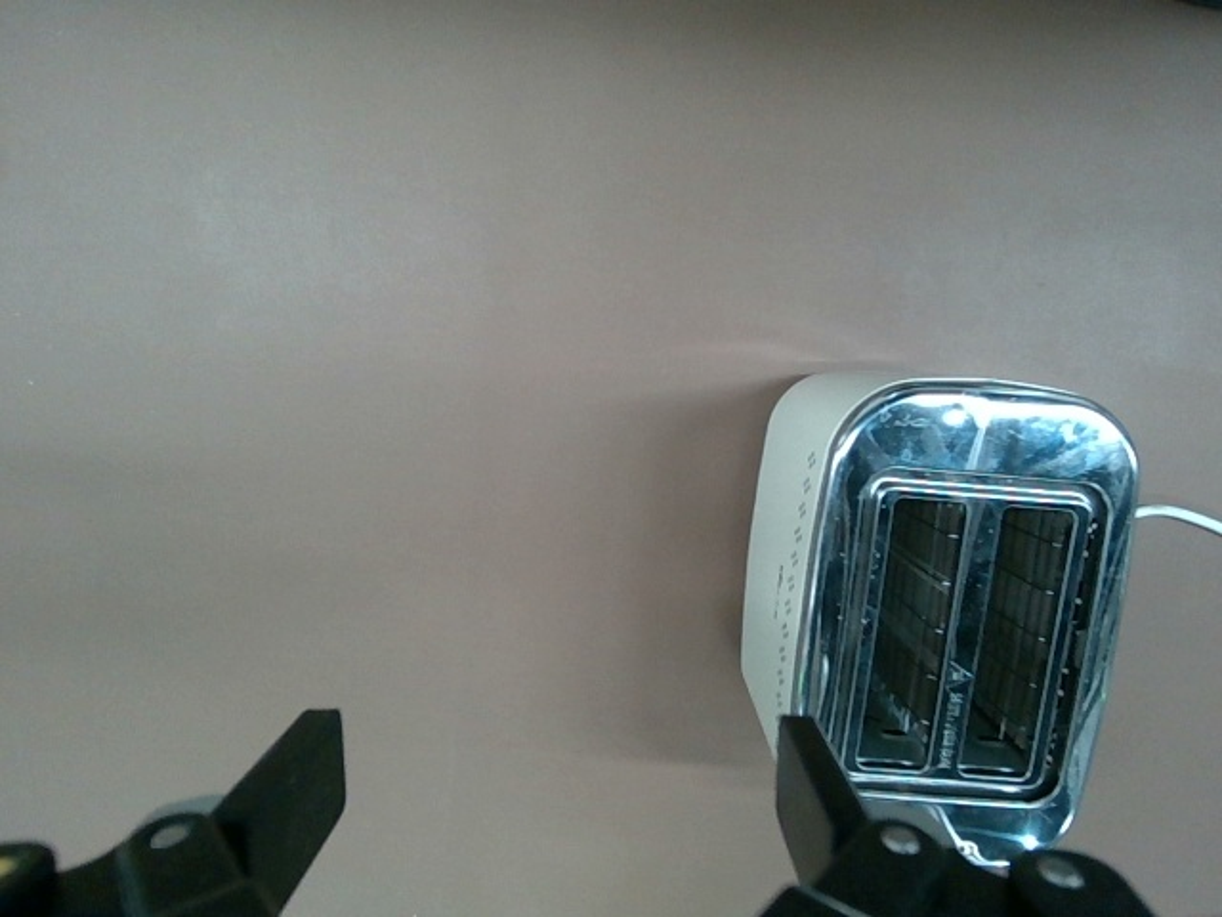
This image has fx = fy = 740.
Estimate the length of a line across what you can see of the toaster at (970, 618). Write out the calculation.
Real span ≈ 20.2 cm
Edge pixels: (746, 585), (1116, 640)
Span in the image = √((1116 - 746)² + (640 - 585)²) = 374 px
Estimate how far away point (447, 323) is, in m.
0.513
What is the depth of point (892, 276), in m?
0.508
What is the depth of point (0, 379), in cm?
51.9
